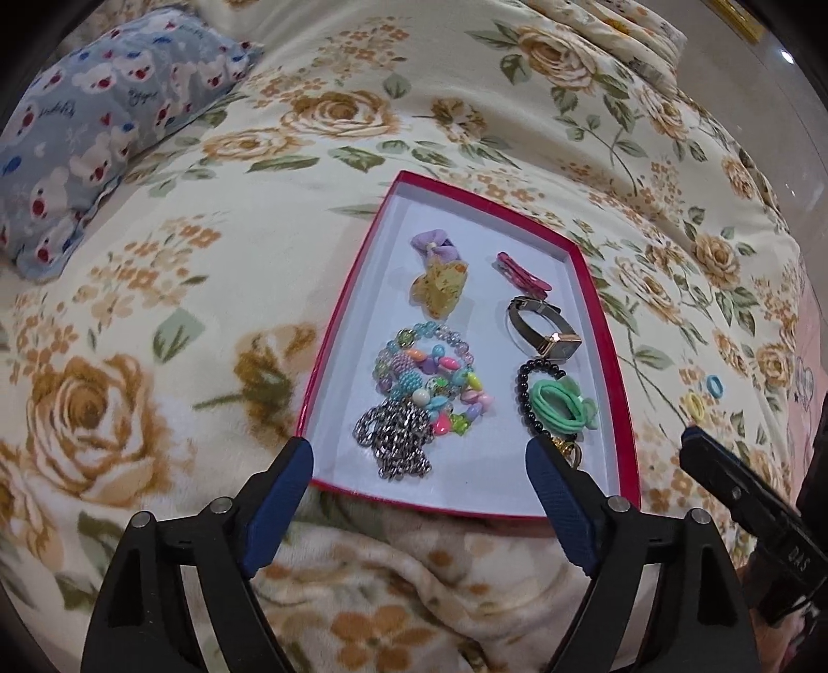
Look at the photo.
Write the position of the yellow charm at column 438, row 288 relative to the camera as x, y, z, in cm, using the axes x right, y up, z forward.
(1.3, 4.5, 21.2)
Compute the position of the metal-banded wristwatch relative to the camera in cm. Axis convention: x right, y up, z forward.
(10.8, 0.8, 22.4)
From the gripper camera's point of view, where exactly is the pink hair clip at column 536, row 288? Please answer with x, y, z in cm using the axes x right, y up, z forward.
(10.5, 5.9, 26.9)
